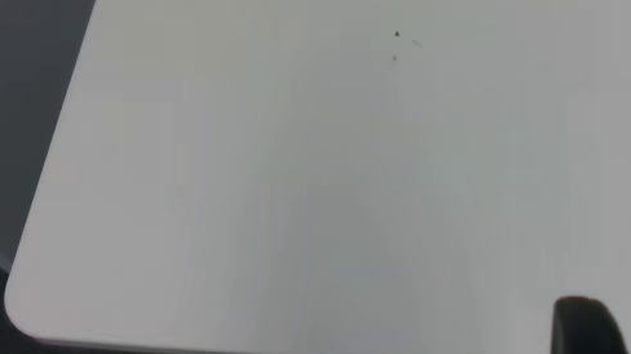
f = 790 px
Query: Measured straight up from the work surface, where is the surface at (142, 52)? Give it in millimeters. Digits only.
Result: 0
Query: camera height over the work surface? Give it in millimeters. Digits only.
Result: 469
